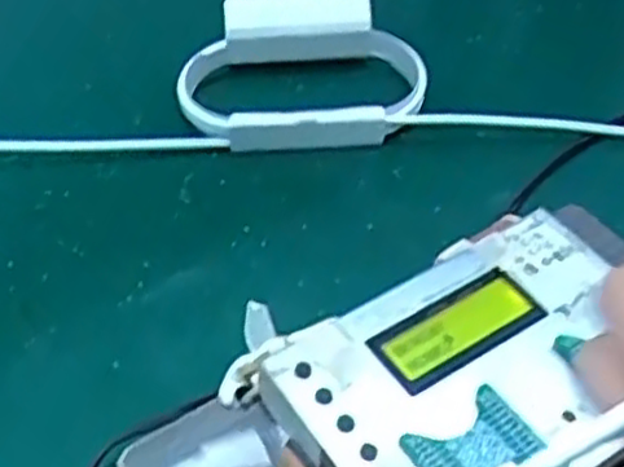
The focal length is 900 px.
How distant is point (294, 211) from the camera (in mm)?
443

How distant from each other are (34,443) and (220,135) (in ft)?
0.614

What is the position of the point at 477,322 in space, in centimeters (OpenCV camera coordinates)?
(6.2, 3.3, 33.9)

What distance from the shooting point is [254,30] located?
1.643 ft

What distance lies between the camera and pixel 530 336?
1.106 feet

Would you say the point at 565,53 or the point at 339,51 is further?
the point at 565,53

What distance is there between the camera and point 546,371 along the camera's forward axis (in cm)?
32.8

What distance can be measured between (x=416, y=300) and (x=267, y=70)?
0.707ft

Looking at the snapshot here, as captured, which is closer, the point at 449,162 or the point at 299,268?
the point at 299,268

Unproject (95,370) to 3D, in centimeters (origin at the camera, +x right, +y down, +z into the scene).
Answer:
(-9.2, 5.8, 37.8)

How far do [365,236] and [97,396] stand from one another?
5.85 inches

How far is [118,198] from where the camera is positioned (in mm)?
447

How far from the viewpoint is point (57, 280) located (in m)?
0.410

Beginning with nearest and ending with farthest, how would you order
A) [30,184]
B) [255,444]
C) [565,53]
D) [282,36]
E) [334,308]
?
1. [255,444]
2. [334,308]
3. [30,184]
4. [282,36]
5. [565,53]

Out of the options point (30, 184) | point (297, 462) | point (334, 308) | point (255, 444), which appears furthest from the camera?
point (30, 184)

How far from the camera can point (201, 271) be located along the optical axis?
1.358 feet

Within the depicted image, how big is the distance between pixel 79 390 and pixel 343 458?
0.414 feet

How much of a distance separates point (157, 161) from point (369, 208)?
0.373 feet

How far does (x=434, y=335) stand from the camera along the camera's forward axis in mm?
337

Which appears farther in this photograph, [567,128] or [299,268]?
[567,128]

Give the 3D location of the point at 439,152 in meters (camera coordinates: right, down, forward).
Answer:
(0.066, -0.042, 0.470)

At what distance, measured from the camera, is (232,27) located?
1.644 ft

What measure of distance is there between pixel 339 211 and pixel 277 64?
114 millimetres
